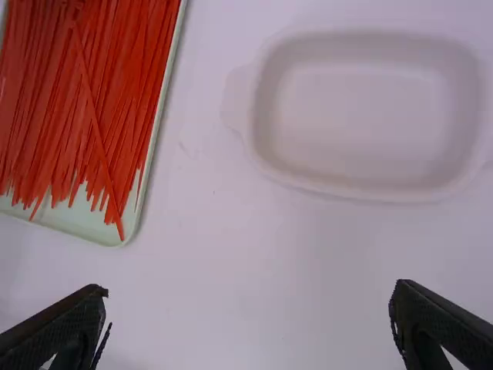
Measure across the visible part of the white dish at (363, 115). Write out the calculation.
Real size ≈ 14.4 cm
Edges: (350, 197), (364, 31)
Size in the image = √((364 − 350)² + (197 − 31)²) = 167 px
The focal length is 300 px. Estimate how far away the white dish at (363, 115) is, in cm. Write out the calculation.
Distance = focal length × real size ÷ size in the image = 300 × 14.4 ÷ 167 = 25.9 cm
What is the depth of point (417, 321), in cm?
8.1
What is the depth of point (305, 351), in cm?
28.8
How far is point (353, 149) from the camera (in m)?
0.284
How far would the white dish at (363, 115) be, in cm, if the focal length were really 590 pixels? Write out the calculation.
Distance = focal length × real size ÷ size in the image = 590 × 14.4 ÷ 167 = 50.9 cm
